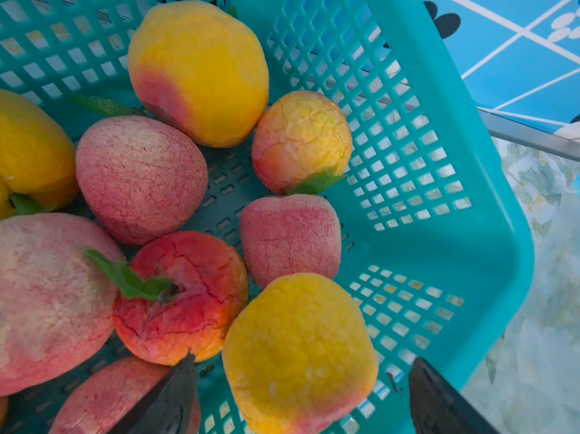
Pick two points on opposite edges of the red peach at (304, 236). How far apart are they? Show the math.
Real span: about 5.8 cm
Edge pixels: (243, 245), (340, 232)
Apparent span = sqrt((340 - 243)^2 + (245 - 232)^2) = 98 px
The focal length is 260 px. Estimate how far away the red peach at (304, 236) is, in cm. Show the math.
Distance from the camera = focal length * real span / apparent span = 260 * 5.8 / 98 = 15.4 cm
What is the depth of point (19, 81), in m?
0.144
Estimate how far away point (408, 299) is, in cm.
18.2
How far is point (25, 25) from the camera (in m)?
0.127
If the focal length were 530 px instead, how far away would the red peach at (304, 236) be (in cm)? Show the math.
Distance from the camera = focal length * real span / apparent span = 530 * 5.8 / 98 = 31.4 cm
